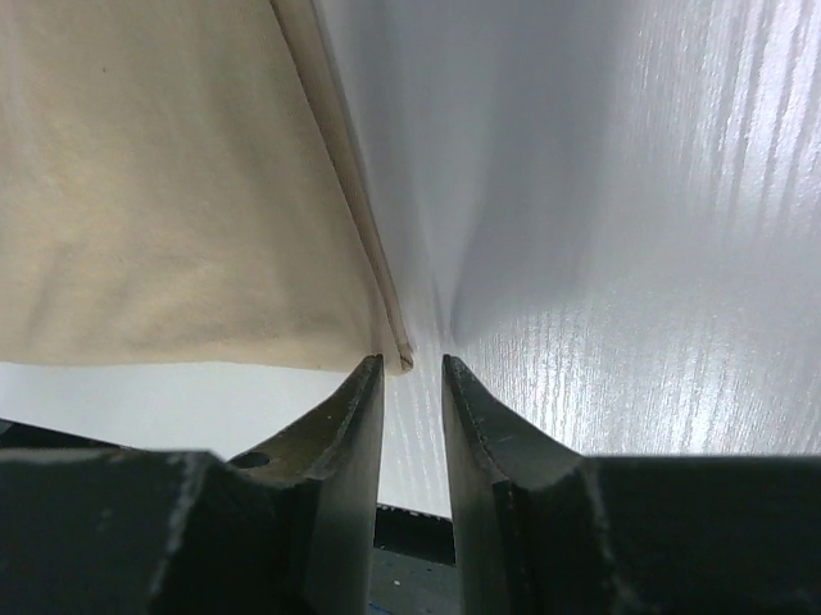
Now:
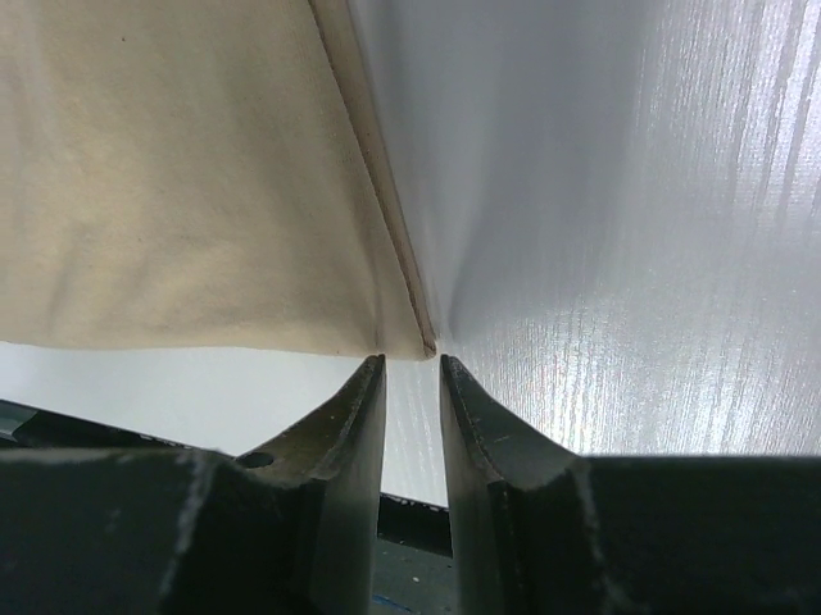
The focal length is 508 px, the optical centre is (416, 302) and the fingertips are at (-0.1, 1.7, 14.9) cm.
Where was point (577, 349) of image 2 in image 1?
[563, 353]
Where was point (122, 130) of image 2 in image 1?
[102, 155]
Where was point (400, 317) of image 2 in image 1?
[379, 333]
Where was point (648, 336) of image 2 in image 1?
[629, 339]
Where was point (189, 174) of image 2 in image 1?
[170, 197]
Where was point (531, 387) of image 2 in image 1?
[520, 392]
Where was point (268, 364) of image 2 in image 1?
[250, 379]
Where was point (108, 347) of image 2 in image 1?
[88, 363]
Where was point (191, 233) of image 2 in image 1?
[173, 253]
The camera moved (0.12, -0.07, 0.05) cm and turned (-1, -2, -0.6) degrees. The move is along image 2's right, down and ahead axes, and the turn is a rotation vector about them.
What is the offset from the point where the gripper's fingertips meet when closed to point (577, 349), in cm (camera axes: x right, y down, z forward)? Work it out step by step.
Match in image 1: (563, 353)
Lens distortion: small
With the camera's turn undone = (563, 353) rotated by (1, 2, 0.6) degrees = (582, 346)
Disparity in x = 582 - 577 = 5 px, too small to triangulate
Depth by eye ≈ 14.1 cm
Right of the camera = (x - centre x) × depth / focal length = (577 - 416) × 14.1 / 508 = 4.5 cm
Down from the camera = (y - centre y) × depth / focal length = (349 - 302) × 14.1 / 508 = 1.3 cm
From the fingertips = (right, down, depth) - fingertips = (4.5, 1.3, 14.1) - (-0.1, 1.7, 14.9) = (4.6, -0.4, -0.8) cm
Between the fingers? maybe
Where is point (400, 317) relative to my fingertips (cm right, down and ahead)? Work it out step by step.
Match in image 1: (379, 333)
Lens distortion: small
With the camera's turn undone = (379, 333) rotated by (1, 2, 0.6) degrees = (397, 324)
Disparity in y = 324 - 317 = 7 px, too small to triangulate
Depth by eye ≈ 15.1 cm
Right of the camera = (x - centre x) × depth / focal length = (400 - 416) × 15.1 / 508 = -0.5 cm
Down from the camera = (y - centre y) × depth / focal length = (317 - 302) × 15.1 / 508 = 0.4 cm
From the fingertips = (right, down, depth) - fingertips = (-0.5, 0.4, 15.1) - (-0.1, 1.7, 14.9) = (-0.4, -1.3, 0.2) cm
Between the fingers? maybe
